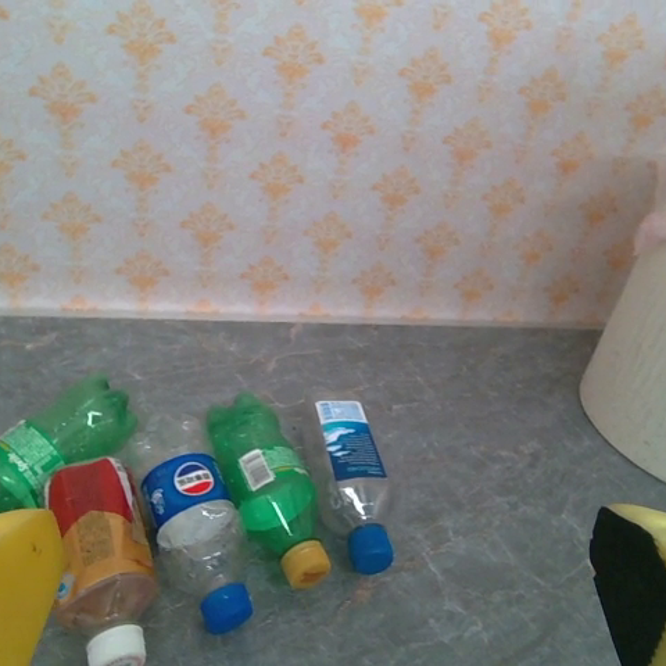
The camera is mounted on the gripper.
lateral offset of the blue cap @ (x=371, y=551) from the gripper fingers (cm)? Round it. Just the number. Use signs: + is left. -3
What's the lateral misalignment of the green bottle @ (x=267, y=479) relative to the jaws (cm)? Round it. Just the number. Use signs: + is left. +4
I need the offset from my fingertips to the yellow cap @ (x=307, y=562) along my own left/right, up/down and forward/back axes. Use cm. Round it. Just the number. Positive means left and up and forward. +1, -22, +19
